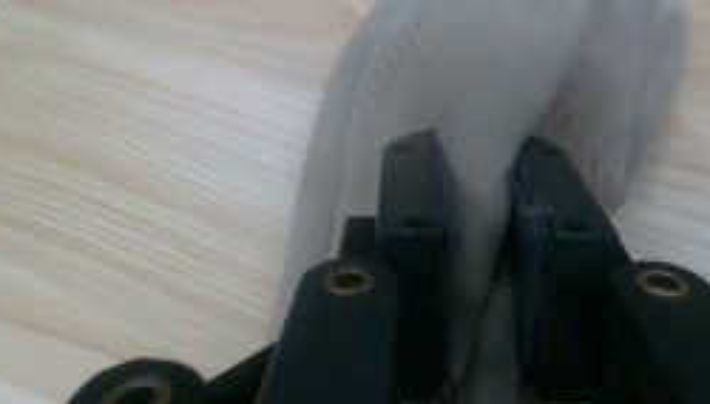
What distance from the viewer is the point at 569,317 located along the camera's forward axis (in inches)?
2.88

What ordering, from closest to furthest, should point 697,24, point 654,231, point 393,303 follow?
point 393,303 → point 654,231 → point 697,24

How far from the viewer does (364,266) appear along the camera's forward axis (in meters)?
0.07

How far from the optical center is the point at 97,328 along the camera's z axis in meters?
0.14

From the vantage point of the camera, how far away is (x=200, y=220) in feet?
0.48

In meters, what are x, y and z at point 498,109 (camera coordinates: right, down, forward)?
(0.023, -0.015, 0.096)

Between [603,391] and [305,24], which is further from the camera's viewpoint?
[305,24]

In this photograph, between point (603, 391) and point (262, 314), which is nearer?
point (603, 391)

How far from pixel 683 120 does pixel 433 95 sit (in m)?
0.08

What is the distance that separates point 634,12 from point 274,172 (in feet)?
0.33

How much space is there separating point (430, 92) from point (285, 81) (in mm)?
69

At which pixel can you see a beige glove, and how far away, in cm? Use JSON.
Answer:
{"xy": [515, 1], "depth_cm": 9.8}

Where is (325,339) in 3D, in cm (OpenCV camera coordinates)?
(-0.3, 1.3, 6.2)

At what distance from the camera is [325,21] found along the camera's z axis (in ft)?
0.55

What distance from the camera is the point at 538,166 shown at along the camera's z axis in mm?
91

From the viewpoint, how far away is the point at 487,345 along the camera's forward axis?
0.09 metres

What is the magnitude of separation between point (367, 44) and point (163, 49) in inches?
2.24

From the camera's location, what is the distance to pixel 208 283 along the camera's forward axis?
141mm
